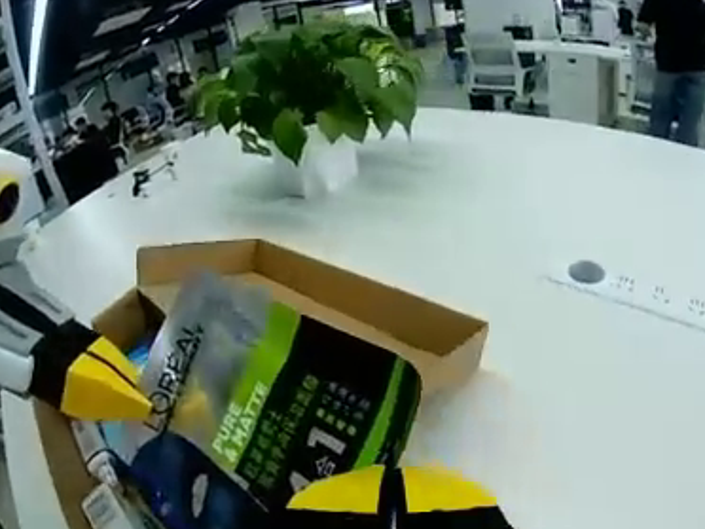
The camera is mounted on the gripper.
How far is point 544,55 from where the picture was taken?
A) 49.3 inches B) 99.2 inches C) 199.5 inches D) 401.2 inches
B) 99.2 inches

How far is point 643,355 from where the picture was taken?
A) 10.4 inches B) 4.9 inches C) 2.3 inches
A) 10.4 inches

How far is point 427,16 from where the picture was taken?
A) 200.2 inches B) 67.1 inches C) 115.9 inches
A) 200.2 inches

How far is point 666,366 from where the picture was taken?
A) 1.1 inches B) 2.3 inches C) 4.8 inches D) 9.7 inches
D) 9.7 inches

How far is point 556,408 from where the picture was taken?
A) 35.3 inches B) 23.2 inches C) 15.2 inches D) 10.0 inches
D) 10.0 inches

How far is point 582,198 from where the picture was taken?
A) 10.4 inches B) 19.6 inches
B) 19.6 inches

